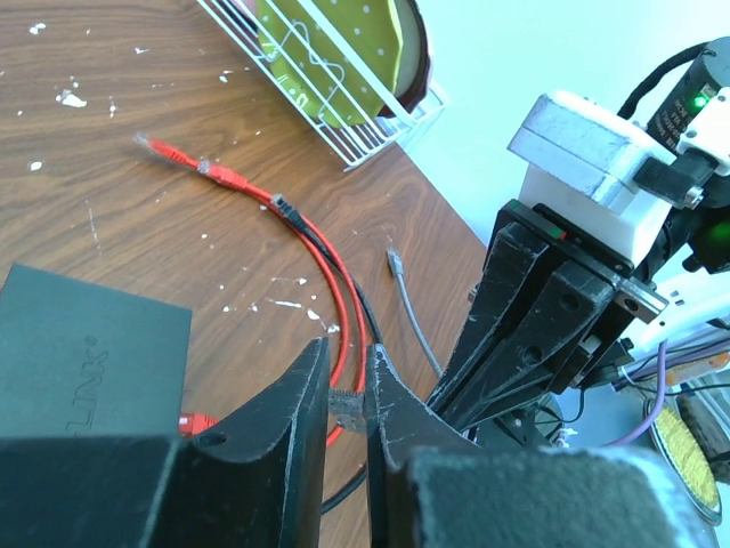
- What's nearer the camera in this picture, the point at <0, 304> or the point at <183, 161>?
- The point at <0, 304>.
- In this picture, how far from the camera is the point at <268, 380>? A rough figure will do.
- 34 cm.
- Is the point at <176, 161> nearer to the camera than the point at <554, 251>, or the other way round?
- The point at <554, 251>.
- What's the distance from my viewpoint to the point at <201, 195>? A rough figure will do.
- 39 cm.
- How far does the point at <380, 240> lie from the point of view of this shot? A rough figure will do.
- 55 cm.
